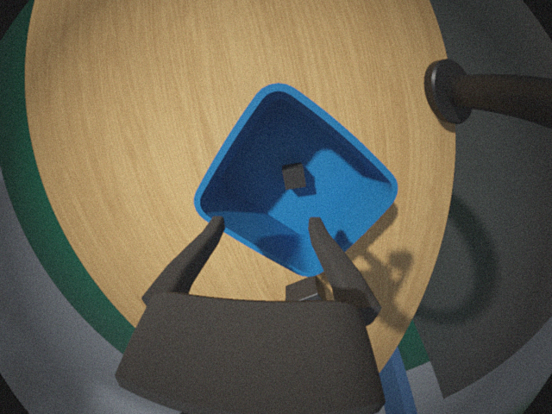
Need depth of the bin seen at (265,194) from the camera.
24.5 centimeters
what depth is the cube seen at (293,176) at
21.0 centimeters
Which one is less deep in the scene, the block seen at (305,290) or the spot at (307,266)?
the spot at (307,266)
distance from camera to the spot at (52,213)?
110.7 centimeters
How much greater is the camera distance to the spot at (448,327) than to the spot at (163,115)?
25.6 centimeters
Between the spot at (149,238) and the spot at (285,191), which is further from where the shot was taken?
the spot at (149,238)
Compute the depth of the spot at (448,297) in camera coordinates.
50.0 centimeters
